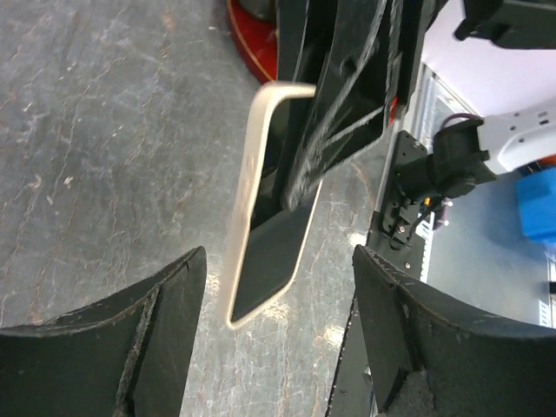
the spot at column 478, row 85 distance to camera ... 0.70 metres.
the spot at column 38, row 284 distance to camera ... 0.28 metres.
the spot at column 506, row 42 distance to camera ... 0.22 metres.
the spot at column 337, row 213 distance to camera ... 0.47 metres.
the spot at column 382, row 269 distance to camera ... 0.11 metres.
